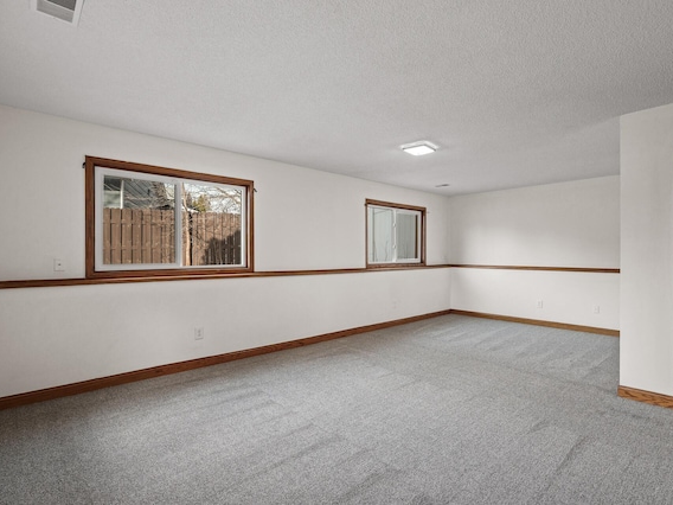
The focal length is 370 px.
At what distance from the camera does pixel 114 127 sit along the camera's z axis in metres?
3.39

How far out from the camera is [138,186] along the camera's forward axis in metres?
3.67

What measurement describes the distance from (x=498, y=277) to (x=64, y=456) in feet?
20.0

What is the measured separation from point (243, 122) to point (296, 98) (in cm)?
71

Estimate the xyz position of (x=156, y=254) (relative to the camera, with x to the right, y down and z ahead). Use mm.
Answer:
(-1794, 18, 3794)

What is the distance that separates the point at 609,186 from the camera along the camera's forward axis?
525 centimetres

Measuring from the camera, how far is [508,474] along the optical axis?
1.93 metres

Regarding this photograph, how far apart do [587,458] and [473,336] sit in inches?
122

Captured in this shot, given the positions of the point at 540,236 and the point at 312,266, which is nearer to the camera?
the point at 312,266

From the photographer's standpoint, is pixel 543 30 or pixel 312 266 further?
pixel 312 266

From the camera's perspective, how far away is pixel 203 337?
3862 mm

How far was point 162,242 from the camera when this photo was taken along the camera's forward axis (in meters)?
3.83

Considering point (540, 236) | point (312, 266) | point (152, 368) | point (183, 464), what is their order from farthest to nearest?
point (540, 236)
point (312, 266)
point (152, 368)
point (183, 464)

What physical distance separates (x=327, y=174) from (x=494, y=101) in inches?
109

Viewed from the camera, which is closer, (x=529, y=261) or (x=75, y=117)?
(x=75, y=117)

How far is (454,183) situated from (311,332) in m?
3.23

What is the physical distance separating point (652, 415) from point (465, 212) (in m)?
4.80

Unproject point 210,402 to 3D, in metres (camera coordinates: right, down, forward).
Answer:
(-0.98, 1.17, 2.94)

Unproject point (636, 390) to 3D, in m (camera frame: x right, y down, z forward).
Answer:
(2.39, 1.10, 2.90)

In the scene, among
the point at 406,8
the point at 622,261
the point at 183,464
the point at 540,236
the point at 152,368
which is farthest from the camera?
the point at 540,236

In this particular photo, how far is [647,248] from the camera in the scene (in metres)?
2.83

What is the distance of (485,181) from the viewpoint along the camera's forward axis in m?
5.72

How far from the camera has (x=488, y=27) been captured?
6.04 feet
